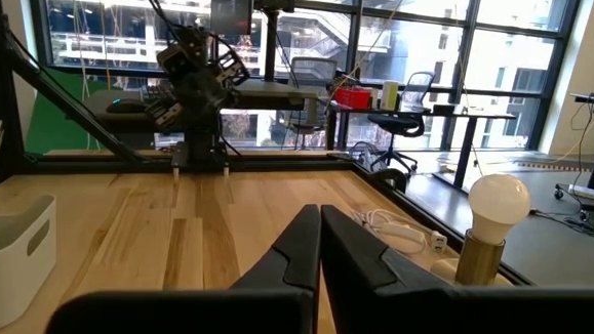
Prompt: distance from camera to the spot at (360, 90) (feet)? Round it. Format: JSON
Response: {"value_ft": 8}

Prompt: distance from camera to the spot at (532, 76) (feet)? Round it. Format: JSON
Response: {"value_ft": 16}

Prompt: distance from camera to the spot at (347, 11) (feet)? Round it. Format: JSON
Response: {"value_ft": 13}

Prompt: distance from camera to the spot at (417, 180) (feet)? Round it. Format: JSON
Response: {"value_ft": 11}

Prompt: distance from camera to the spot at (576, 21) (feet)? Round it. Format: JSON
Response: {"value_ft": 15}

